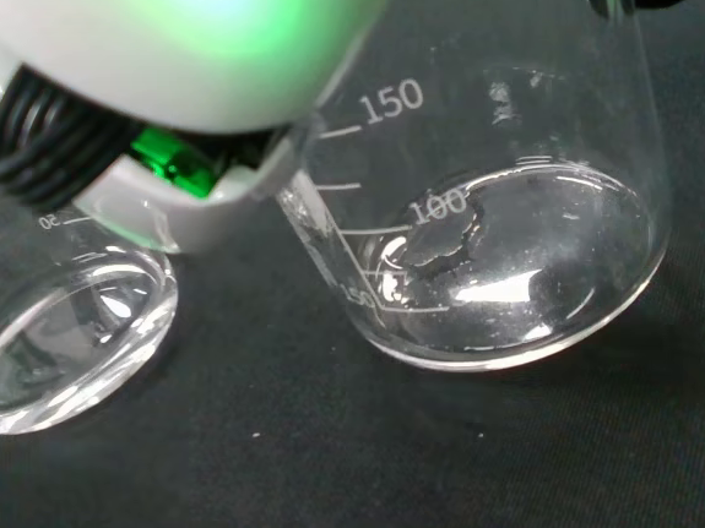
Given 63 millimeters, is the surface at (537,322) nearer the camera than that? Nope
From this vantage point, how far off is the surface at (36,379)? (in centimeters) 18.6 centimeters
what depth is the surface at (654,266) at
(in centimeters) 14.4 centimeters
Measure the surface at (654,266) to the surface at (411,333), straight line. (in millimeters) 48 millimeters
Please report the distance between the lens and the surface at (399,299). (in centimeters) 14.5 centimeters
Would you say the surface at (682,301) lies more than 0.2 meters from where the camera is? Nope
